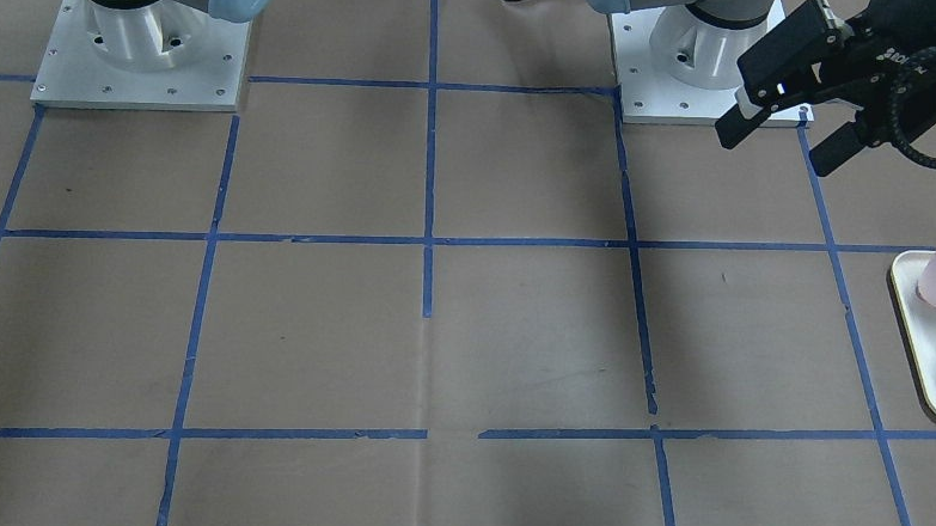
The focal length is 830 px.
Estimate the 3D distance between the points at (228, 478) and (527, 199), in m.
0.463
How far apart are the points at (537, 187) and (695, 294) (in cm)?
23.1
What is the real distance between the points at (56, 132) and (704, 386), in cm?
83.5
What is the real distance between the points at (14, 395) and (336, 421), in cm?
32.9
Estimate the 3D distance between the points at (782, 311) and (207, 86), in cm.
75.2
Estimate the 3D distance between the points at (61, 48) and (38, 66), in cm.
3.7
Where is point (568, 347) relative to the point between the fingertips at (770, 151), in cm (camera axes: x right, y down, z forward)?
-10.7, 14.9, 33.7
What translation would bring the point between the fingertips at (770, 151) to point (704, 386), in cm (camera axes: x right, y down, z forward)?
4.0, 19.1, 33.1
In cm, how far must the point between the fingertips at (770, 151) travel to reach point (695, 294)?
39.1
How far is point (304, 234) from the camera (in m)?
0.962
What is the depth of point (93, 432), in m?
0.834
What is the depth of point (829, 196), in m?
1.032
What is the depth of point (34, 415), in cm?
84.0
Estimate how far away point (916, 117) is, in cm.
54.3
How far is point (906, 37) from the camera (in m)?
0.455
